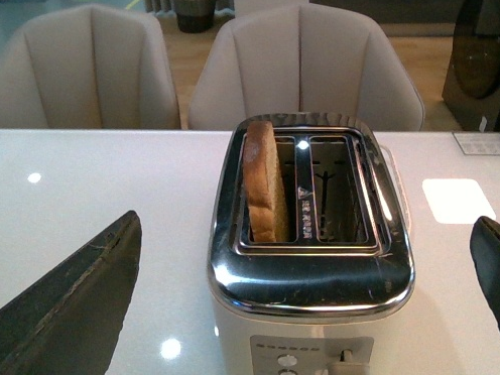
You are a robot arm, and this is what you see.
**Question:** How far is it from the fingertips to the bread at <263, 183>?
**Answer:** 199 mm

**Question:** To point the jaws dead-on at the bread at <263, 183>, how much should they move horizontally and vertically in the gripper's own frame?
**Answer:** 15 mm left, then 110 mm down

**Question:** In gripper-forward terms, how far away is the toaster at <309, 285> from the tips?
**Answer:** 102 mm

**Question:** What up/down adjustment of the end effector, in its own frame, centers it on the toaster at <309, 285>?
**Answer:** 145 mm down

